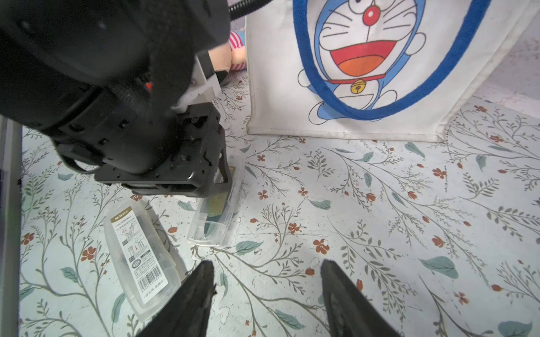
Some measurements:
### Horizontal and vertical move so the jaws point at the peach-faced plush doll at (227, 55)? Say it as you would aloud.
left by eight centimetres; up by ten centimetres

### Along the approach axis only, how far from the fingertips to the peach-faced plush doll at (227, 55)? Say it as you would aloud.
thirty-eight centimetres

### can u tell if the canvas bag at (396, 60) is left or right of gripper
right

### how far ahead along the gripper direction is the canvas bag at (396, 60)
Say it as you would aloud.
twenty-one centimetres

